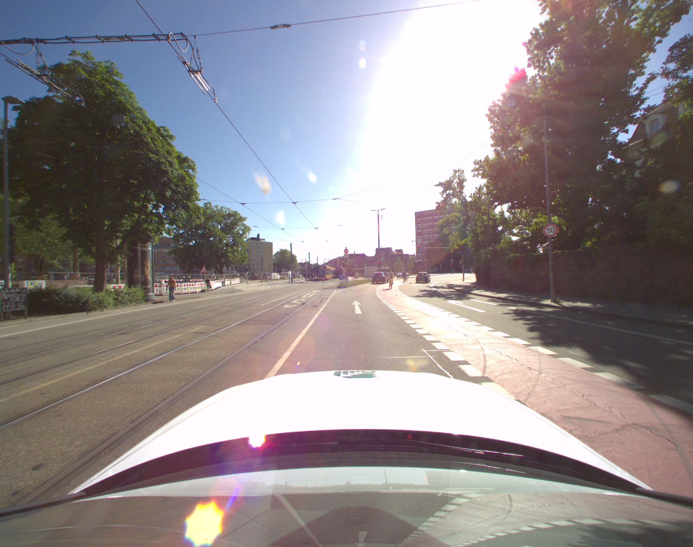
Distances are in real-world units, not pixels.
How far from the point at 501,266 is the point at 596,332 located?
15.3m

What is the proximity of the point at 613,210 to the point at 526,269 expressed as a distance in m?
5.15

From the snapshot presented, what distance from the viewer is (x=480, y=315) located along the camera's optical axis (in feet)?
29.2

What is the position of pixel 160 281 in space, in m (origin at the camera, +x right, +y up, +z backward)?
(-17.25, -0.82, -23.43)

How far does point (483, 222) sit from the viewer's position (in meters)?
37.5

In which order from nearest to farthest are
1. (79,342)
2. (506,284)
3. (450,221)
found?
1. (79,342)
2. (506,284)
3. (450,221)

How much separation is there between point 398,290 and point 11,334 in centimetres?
2037

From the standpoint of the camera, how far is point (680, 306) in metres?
9.22

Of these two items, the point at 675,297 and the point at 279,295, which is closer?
the point at 675,297

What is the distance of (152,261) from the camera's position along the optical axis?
17.8m

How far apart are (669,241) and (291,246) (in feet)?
149

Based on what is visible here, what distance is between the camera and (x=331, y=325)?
762cm

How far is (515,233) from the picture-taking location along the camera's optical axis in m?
31.8

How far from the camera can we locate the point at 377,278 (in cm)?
3499

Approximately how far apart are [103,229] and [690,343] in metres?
22.6

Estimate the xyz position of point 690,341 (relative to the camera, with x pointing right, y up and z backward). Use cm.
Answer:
(709, -143, -541)

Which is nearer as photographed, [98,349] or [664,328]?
[98,349]

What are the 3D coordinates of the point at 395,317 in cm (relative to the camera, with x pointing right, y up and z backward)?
(152, -156, -896)

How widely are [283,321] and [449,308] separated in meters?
6.74

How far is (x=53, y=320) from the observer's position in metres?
10.7

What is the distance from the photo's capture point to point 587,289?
12870 mm

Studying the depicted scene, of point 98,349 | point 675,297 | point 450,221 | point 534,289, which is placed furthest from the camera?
point 450,221
